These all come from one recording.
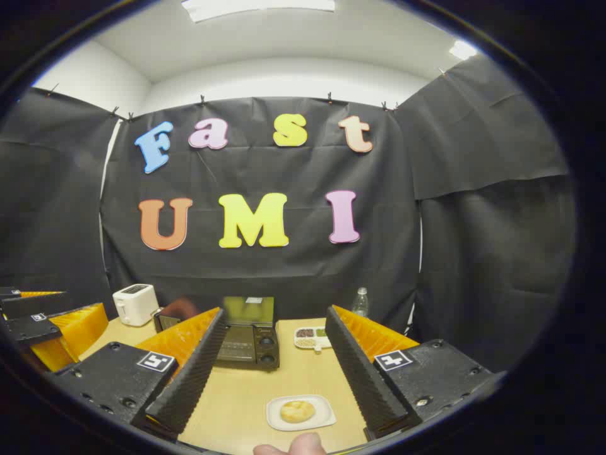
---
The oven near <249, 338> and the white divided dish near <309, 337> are 28.1 cm apart.
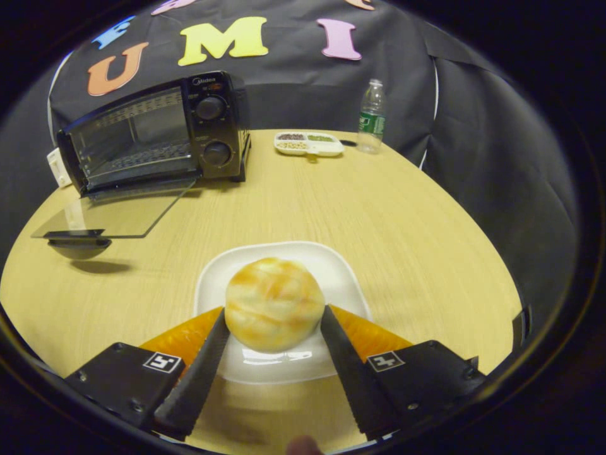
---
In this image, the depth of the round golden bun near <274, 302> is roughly 11.6 cm.
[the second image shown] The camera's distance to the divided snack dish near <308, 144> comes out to 42.0 cm.
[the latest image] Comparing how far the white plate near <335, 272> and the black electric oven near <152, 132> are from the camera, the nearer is the white plate.
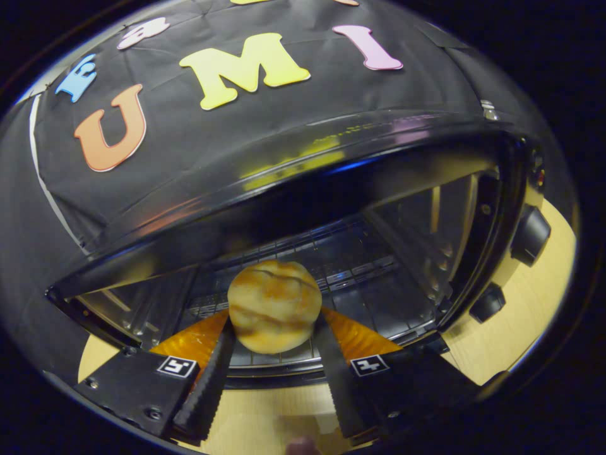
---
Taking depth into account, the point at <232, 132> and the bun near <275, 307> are 56.7 cm apart.
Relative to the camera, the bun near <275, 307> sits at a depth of 11.1 cm.
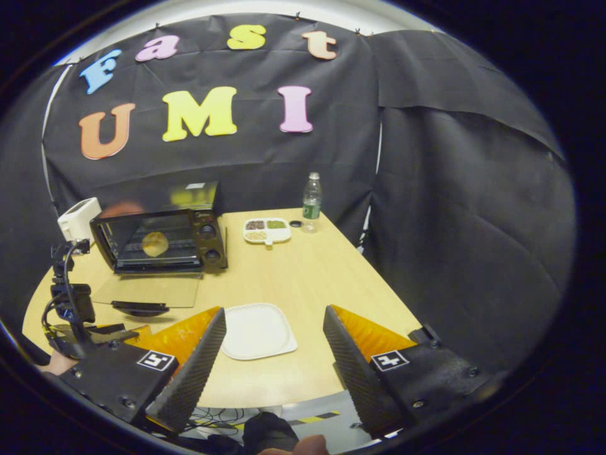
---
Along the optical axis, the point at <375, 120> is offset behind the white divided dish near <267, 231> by 25.4 cm.
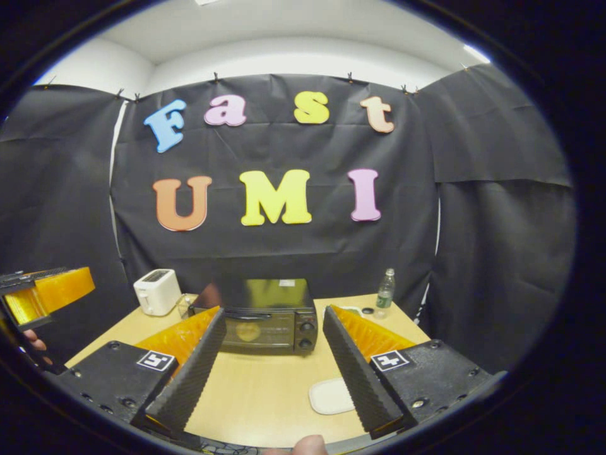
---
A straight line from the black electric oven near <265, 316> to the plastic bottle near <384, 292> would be 44.5 cm long.
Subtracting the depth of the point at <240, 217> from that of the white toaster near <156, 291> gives -40.5 cm.
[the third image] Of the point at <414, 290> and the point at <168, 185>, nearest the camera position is the point at <414, 290>.
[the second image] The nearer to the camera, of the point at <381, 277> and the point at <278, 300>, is the point at <278, 300>.
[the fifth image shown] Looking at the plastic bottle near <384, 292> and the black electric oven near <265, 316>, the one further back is the plastic bottle.
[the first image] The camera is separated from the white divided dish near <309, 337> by 62.4 cm.
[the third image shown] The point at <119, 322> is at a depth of 9.1 cm.
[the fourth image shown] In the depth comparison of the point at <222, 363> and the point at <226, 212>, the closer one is the point at <222, 363>.
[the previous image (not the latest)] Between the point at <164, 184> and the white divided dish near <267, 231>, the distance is 60.8 cm.
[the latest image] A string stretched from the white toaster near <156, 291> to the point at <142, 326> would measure 18.3 cm.
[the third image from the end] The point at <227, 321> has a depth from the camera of 11.4 cm.
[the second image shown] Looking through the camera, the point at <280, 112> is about 65.9 cm away.
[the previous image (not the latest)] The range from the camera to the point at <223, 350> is 27.6 cm.
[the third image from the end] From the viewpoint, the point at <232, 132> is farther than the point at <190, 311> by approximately 31.7 cm.
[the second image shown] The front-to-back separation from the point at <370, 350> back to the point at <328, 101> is 56.6 cm.
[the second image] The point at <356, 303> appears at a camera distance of 15.8 cm.
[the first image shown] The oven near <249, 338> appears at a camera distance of 43.1 cm.
